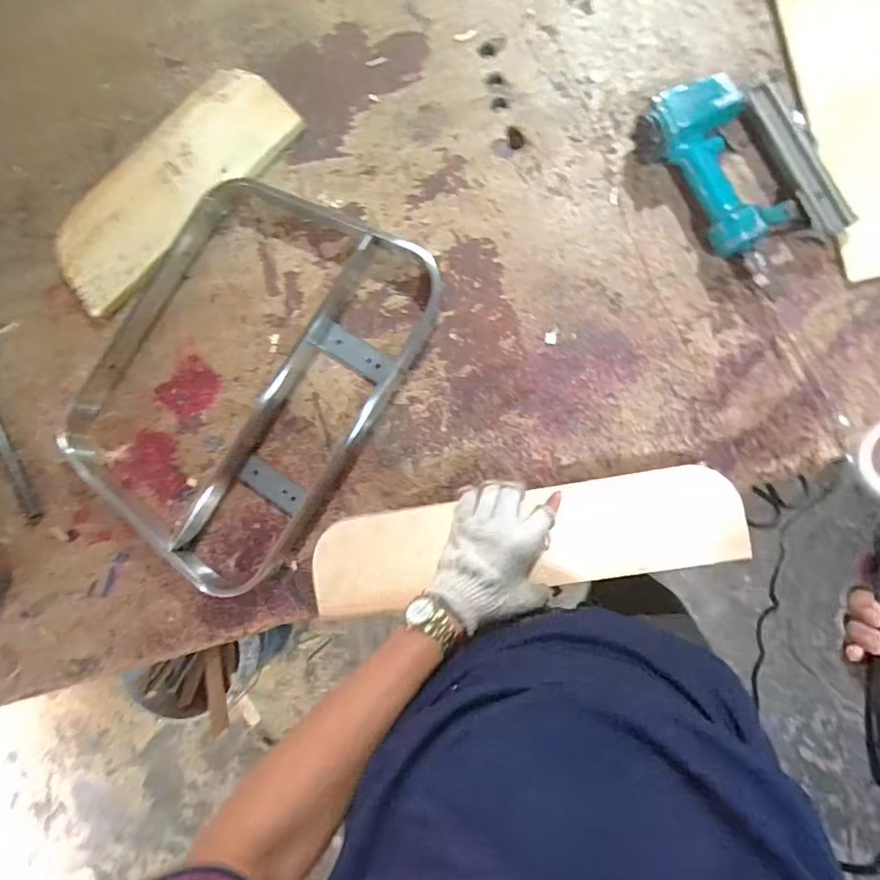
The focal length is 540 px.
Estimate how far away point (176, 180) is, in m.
0.690
